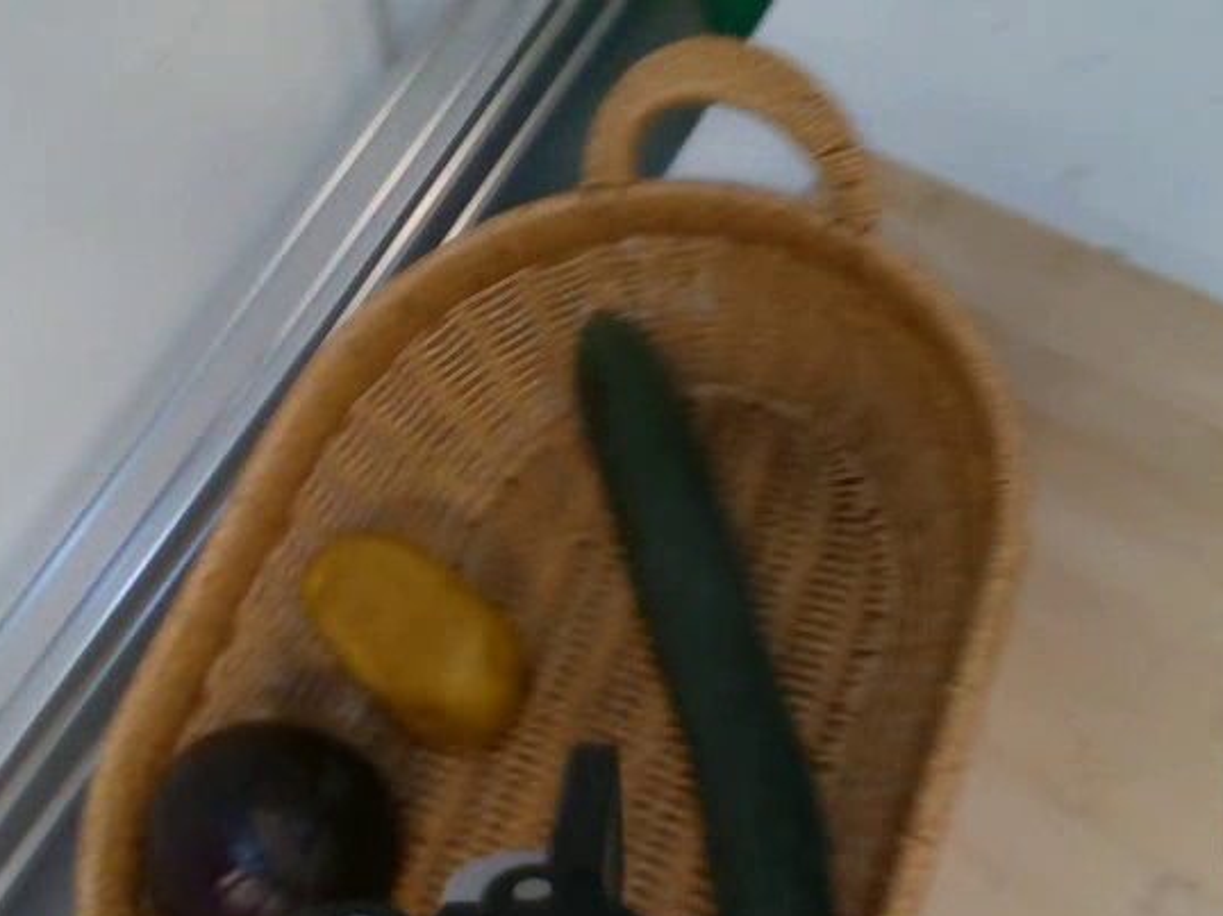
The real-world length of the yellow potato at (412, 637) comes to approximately 9 cm.
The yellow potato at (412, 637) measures 5 cm across.
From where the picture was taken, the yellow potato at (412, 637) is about 45 cm away.
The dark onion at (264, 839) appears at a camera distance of 42 cm.
